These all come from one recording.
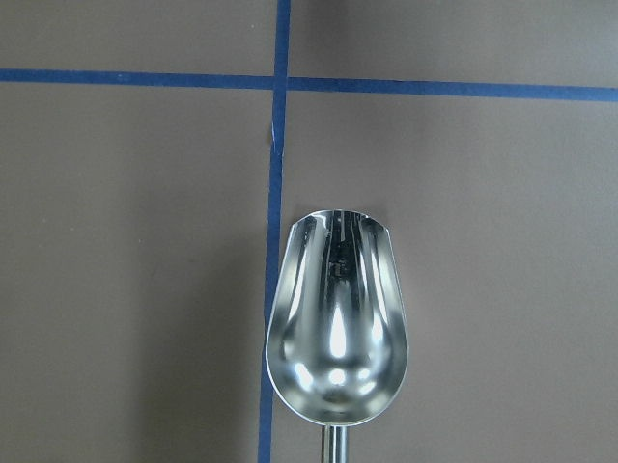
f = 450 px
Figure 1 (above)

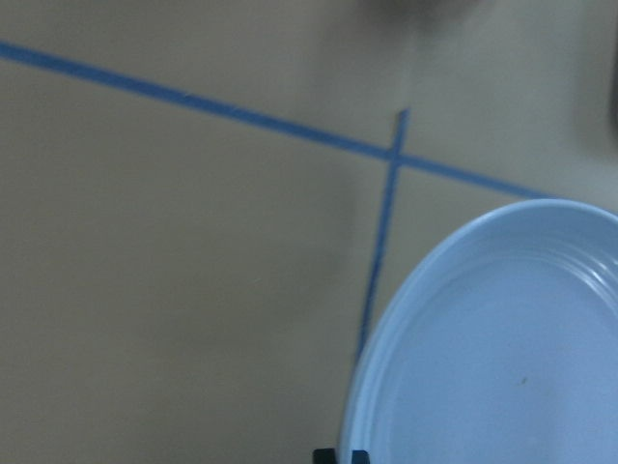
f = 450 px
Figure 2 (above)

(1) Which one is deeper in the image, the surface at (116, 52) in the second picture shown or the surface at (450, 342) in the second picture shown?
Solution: surface at (116, 52) in the second picture shown
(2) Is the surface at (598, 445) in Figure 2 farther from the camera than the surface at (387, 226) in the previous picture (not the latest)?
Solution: no
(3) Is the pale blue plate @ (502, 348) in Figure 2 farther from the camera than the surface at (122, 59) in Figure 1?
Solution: no
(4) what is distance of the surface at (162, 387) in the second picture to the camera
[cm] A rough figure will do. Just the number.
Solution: 30
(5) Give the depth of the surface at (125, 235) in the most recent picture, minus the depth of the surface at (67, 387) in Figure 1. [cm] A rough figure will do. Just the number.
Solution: -6
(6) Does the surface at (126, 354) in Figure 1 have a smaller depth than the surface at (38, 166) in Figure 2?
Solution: no
